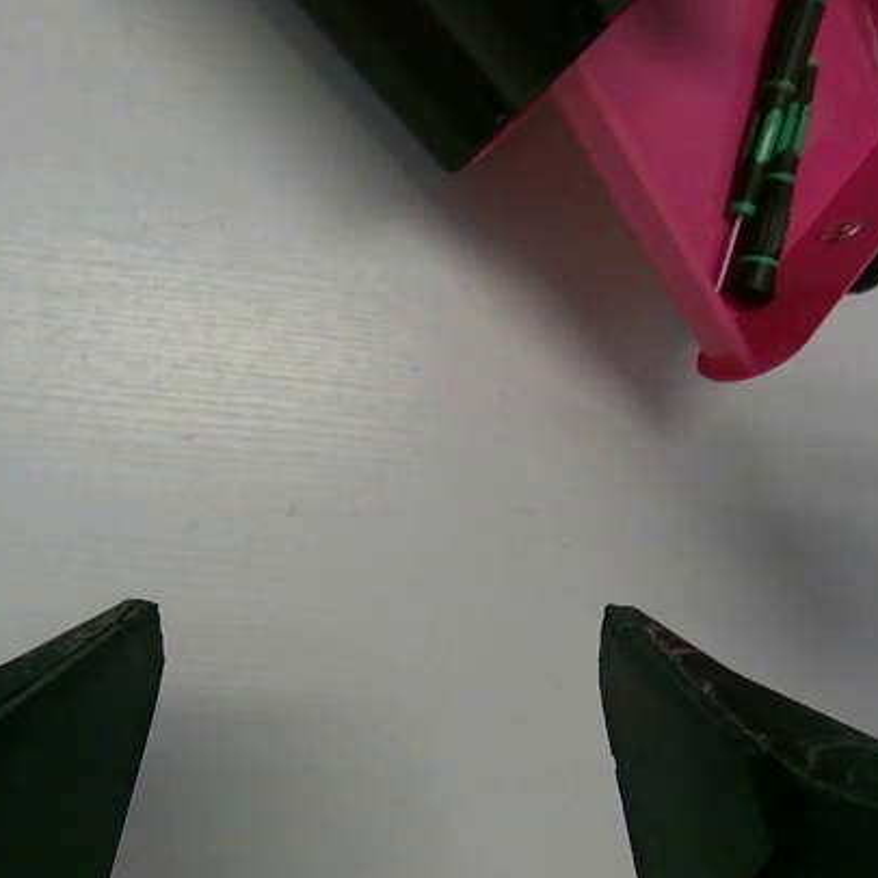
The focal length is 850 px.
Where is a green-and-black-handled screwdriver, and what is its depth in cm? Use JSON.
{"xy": [762, 247], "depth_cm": 33.8}
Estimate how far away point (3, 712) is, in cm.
9.4
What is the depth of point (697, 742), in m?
0.099
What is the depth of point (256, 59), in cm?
33.3
